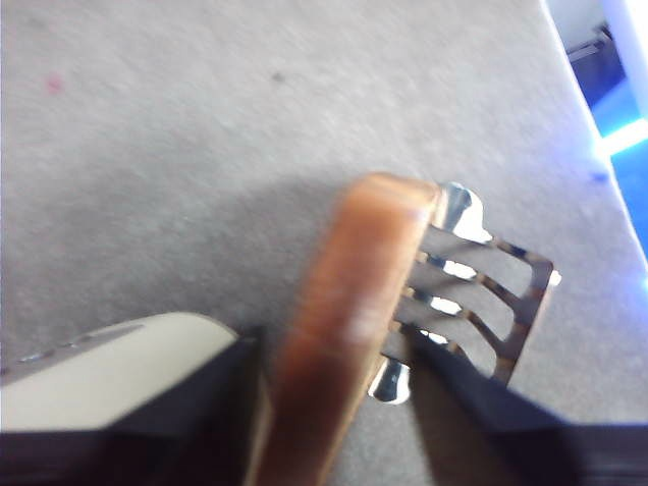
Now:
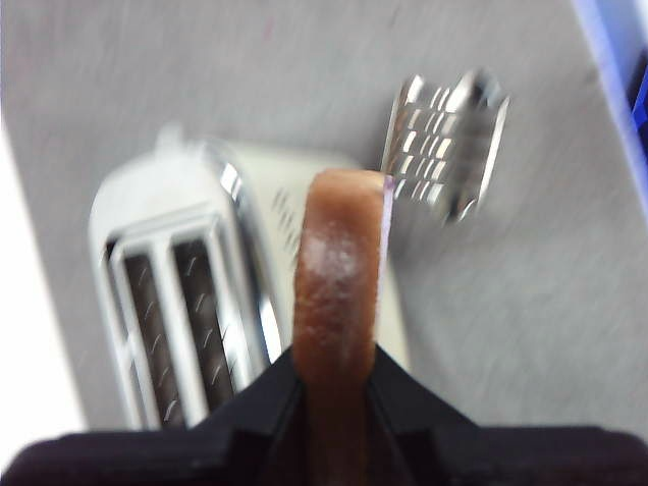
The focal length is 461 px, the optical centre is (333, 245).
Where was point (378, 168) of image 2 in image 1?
[270, 319]
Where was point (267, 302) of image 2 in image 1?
out of view
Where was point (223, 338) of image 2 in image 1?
out of view
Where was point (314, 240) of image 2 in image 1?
moved
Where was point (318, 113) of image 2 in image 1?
[156, 231]
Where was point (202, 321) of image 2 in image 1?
out of view
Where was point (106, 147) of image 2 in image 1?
out of view
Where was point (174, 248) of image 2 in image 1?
out of view
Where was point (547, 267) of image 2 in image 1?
hidden
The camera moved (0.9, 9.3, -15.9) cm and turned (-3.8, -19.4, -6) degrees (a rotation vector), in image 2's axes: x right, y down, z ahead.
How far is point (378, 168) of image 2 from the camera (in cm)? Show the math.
Same point in image 1: (270, 319)
Lens distortion: small
With the camera's turn undone = (270, 319) rotated by (3.8, 19.4, 6) degrees = (422, 289)
Shift in y = 289 - 168 = 121 px
Pixels from centre = 289 - 245 = 44 px
Depth = (focal length · move down - pixels from centre · move ahead) / shift = (461 · 9.3 - 44 · (-15.9)) / 121 = (4287.3 - (-699.6)) / 121 = 4986.9 / 121 = 41.2 cm
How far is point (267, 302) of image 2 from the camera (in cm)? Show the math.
Same point in image 1: out of view, so can't triangulate
Estimated depth ≈ 26.1 cm
